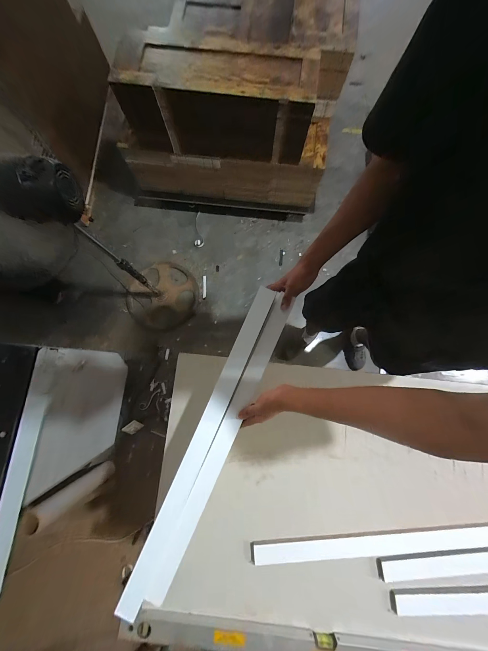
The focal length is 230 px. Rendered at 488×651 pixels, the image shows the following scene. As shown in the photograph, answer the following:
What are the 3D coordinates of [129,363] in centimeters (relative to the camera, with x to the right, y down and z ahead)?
(-70.9, 23.2, 143.8)

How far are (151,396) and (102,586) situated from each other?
41.39 inches

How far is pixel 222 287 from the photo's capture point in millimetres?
1558

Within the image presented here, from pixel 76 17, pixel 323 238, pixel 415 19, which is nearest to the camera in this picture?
pixel 323 238

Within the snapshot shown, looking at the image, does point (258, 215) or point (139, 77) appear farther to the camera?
point (258, 215)

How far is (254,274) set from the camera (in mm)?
1574

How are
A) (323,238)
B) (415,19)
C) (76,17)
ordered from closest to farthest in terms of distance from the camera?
(323,238) → (76,17) → (415,19)

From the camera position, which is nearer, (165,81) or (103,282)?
(165,81)

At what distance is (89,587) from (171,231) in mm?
2163

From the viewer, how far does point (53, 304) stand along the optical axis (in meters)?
1.299

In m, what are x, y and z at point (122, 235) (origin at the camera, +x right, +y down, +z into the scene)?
(-0.901, -0.668, 1.726)

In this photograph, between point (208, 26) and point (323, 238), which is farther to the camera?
point (208, 26)

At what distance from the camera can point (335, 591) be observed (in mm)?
598

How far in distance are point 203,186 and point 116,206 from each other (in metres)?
0.710

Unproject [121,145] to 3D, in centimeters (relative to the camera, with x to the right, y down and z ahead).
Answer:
(-62.3, -91.3, 117.7)

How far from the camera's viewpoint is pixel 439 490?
2.054 feet

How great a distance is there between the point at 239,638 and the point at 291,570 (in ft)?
0.573

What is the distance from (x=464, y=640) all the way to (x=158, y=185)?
2058 mm

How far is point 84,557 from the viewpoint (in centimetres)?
131.4

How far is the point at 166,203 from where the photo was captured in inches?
58.97

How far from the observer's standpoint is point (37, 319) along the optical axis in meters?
1.285

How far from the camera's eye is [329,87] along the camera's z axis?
971 mm

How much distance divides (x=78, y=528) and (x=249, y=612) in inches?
52.50
